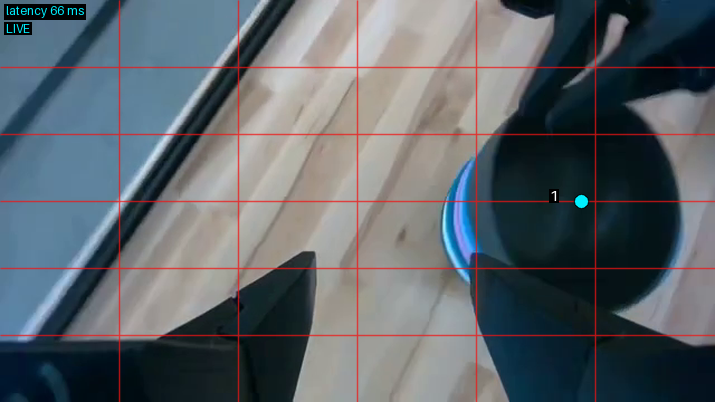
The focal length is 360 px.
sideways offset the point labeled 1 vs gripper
right by 15.7 cm
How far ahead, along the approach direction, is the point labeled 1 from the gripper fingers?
about 16.1 cm
